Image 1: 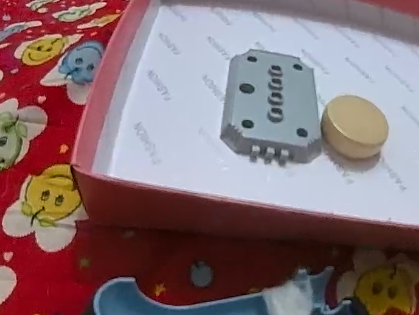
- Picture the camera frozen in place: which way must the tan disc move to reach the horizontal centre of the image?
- Left.
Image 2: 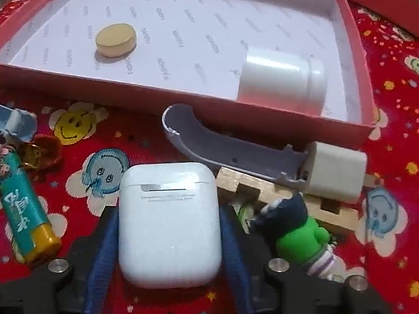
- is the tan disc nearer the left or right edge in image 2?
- Left.
